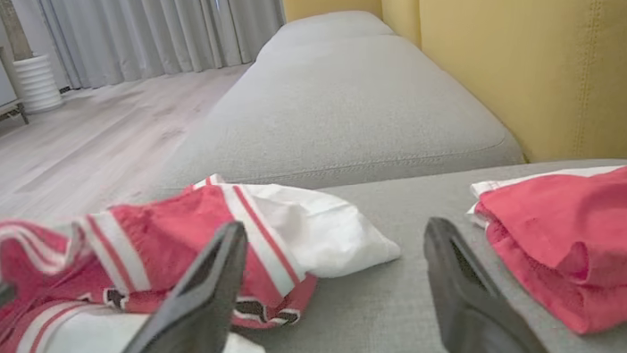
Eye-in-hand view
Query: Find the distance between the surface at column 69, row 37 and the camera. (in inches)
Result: Somewhere near 149.1 in.
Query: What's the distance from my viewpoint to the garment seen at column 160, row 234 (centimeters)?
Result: I'd say 22.7 cm.
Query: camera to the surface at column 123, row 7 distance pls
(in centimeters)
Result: I'd estimate 366.4 cm.
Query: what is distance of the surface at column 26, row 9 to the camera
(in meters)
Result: Around 3.547 m.
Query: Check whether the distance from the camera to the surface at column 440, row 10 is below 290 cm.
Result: yes
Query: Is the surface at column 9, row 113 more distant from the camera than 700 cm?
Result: no
